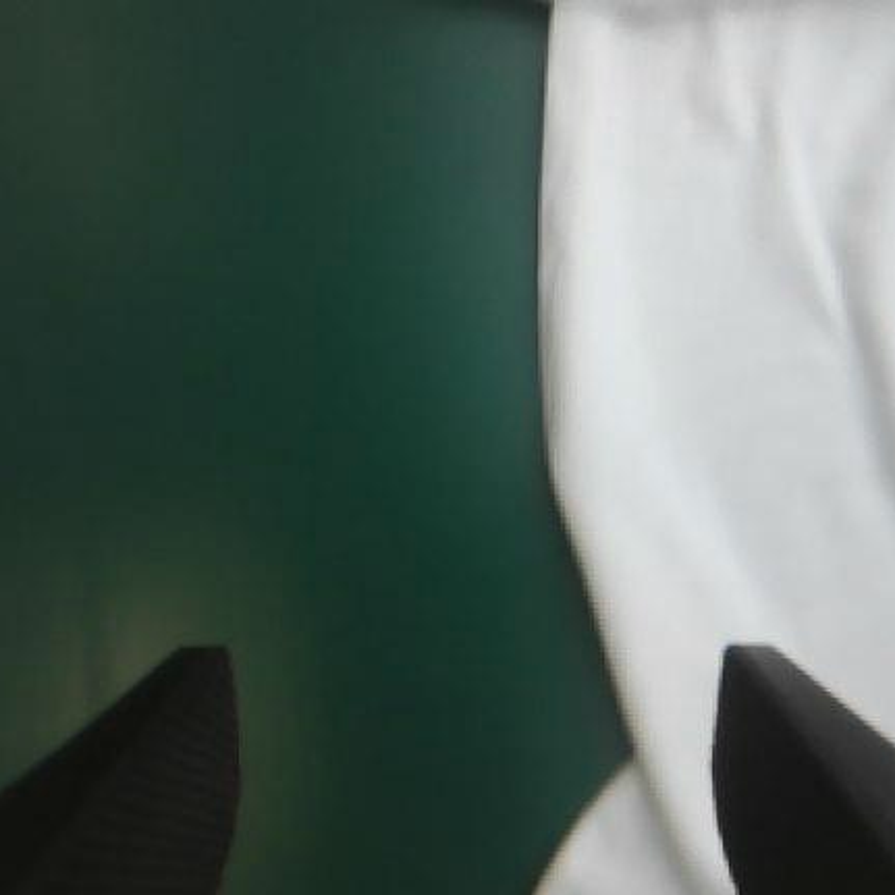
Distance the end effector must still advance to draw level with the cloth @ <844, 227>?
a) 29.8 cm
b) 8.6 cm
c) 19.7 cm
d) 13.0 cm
c

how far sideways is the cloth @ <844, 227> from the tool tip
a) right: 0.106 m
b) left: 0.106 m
a

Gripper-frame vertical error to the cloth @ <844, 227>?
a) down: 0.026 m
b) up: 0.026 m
b

